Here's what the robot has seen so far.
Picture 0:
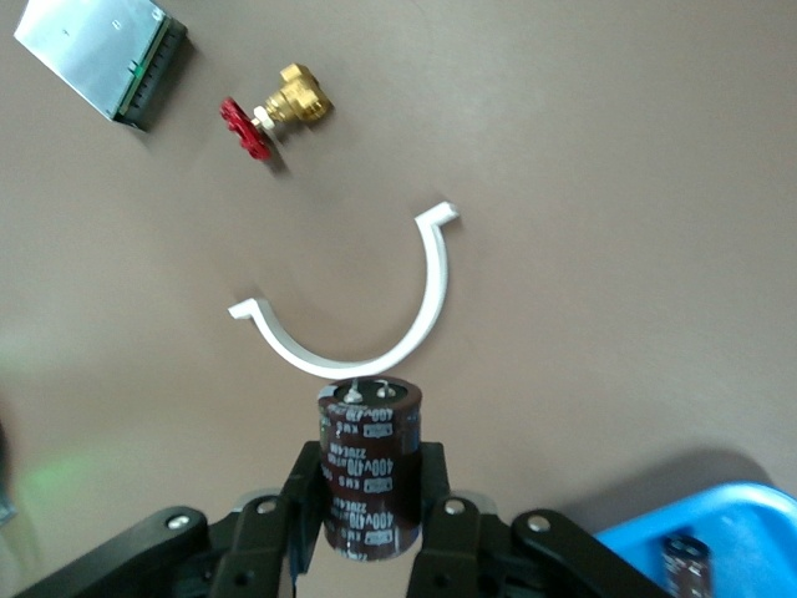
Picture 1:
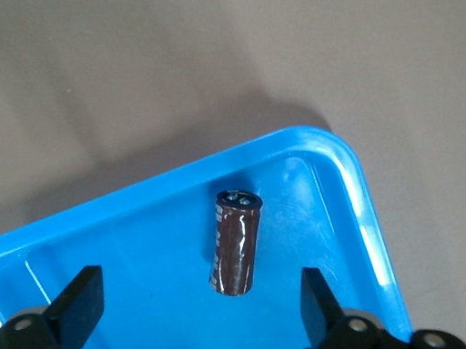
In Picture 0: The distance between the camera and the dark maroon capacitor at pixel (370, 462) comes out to 13.2 centimetres.
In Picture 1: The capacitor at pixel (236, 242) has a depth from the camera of 21.2 centimetres.
